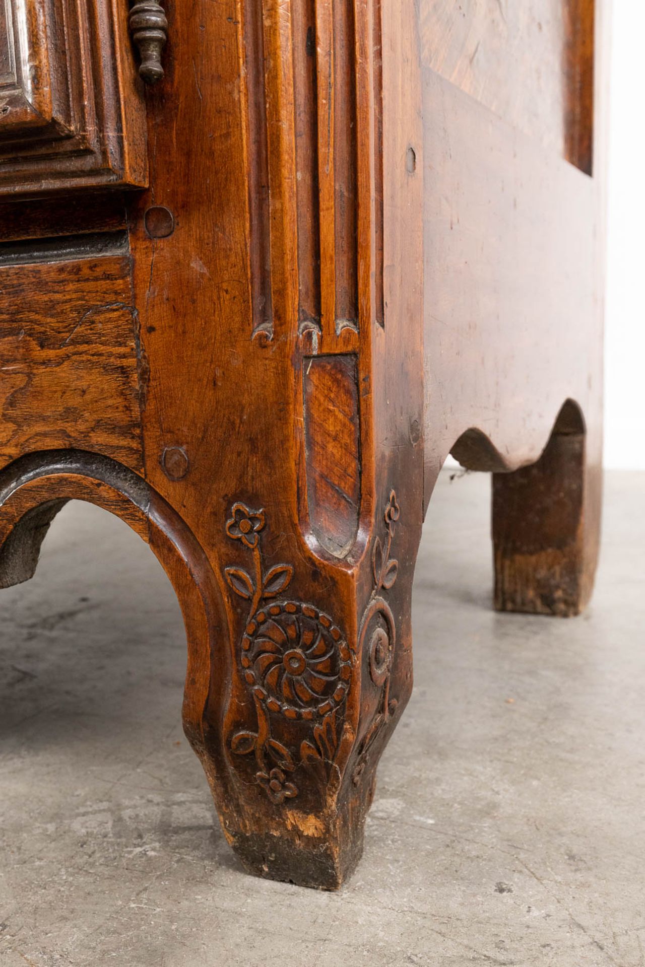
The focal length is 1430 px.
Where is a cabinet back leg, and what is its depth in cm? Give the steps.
Location: (549, 525)
Edges: (533, 612), (573, 403)
Span in pixels = sqrt((573 - 533)^2 + (612 - 403)^2) = 213 px
Actual span ≈ 18.0 cm
Distance = focal length * actual span / span in pixels = 1430 * 18.0 / 213 = 120.8 cm
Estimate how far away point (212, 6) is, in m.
0.664
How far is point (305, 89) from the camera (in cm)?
66.4
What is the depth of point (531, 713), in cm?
94.6
